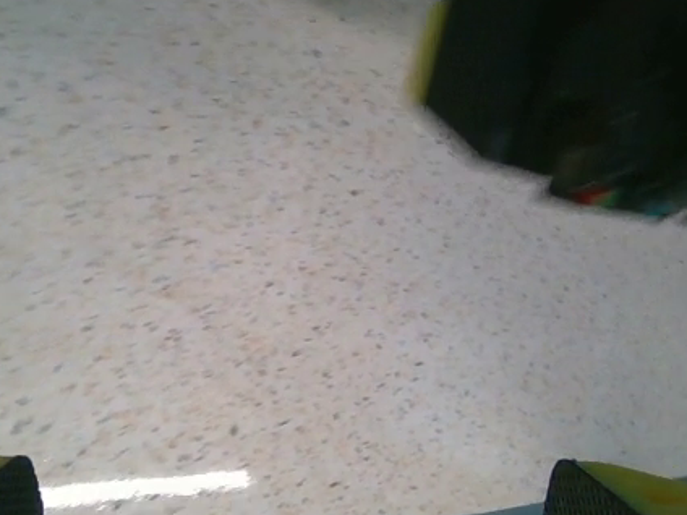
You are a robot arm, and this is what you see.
Q: What's the distance from my viewpoint to point (345, 512)?
A: Approximately 348 mm
Q: Can you tell me which is farther away, point (51, 311) or point (674, 198)?
A: Point (51, 311)
Q: please estimate depth for point (652, 42)
A: Approximately 151 mm
Q: what is distance of point (378, 314) to the camera
A: Approximately 355 mm
Q: Which is at a greater distance from the camera, point (104, 94) or point (577, 161)?
A: Point (104, 94)
